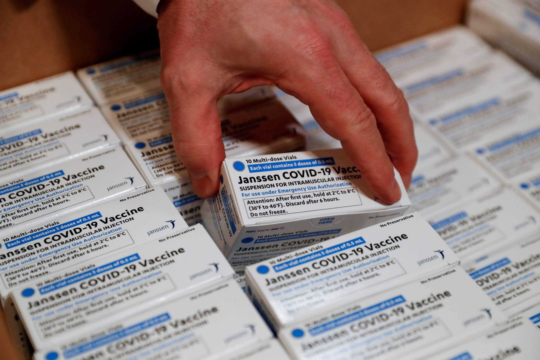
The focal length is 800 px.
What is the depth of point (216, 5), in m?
0.377
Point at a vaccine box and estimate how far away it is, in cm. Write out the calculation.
Location: (119, 285)
Edges: (21, 318), (219, 251)
Size in pixels = sqrt((219 - 21)^2 + (318 - 251)^2) = 209 px
Actual size: about 8.9 cm
Distance from the camera = focal length * actual size / size in pixels = 800 * 8.9 / 209 = 34.1 cm
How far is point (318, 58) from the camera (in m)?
0.370
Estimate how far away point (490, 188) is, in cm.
45.2
